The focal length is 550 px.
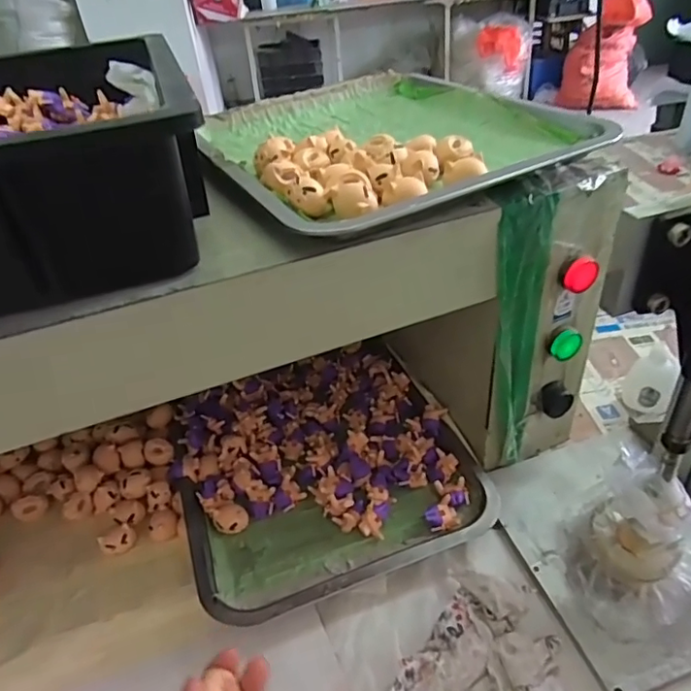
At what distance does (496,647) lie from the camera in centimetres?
40.0

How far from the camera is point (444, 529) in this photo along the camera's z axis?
1.556ft

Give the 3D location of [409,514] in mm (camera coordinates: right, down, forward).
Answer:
(56, 150, 490)

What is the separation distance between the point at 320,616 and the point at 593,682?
0.201m

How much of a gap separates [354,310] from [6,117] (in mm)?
367

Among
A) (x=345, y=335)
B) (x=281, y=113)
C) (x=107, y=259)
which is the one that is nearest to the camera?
(x=107, y=259)

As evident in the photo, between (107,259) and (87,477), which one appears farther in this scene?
(87,477)

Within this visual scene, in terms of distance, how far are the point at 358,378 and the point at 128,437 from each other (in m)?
0.250

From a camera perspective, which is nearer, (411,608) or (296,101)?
(411,608)

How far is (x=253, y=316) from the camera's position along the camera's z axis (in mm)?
617

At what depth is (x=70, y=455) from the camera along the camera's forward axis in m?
0.532

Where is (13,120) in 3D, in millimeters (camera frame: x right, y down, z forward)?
(-276, -187, 459)

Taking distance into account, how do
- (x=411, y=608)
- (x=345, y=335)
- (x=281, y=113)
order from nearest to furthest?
1. (x=411, y=608)
2. (x=281, y=113)
3. (x=345, y=335)

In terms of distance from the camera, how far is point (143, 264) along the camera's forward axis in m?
0.311

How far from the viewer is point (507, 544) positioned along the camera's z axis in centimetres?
47.0

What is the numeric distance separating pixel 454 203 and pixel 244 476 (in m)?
0.306

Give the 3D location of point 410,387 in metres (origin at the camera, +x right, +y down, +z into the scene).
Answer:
(0.069, 0.045, 0.592)

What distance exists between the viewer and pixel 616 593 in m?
0.416

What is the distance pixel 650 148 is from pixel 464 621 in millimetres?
1029

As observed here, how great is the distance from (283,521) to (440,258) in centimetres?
31.0

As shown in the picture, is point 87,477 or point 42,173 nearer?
point 42,173

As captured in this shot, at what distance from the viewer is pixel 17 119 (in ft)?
1.506

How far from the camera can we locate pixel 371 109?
1.855 ft
